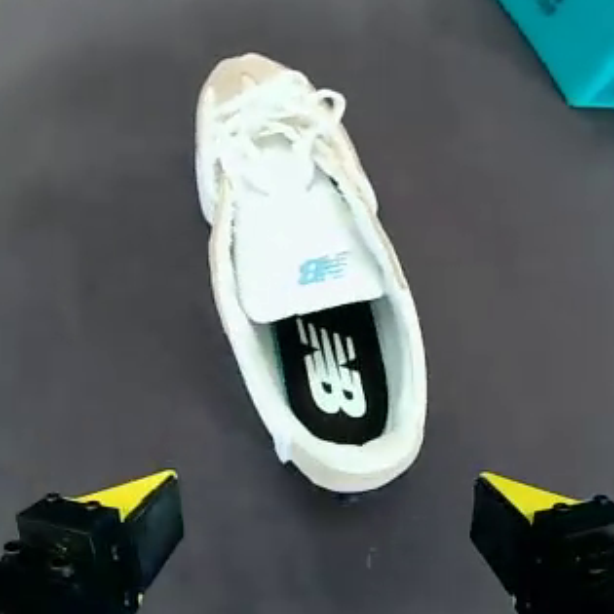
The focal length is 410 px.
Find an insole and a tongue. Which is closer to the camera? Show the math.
Insole: pixel (328, 347), depth ≈ 23.1 cm
Tongue: pixel (303, 260), depth ≈ 17.9 cm
Compare the depths: 17.9 < 23.1
Answer: tongue
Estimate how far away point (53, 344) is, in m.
0.27
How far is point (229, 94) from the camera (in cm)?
21.4
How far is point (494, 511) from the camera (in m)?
0.09
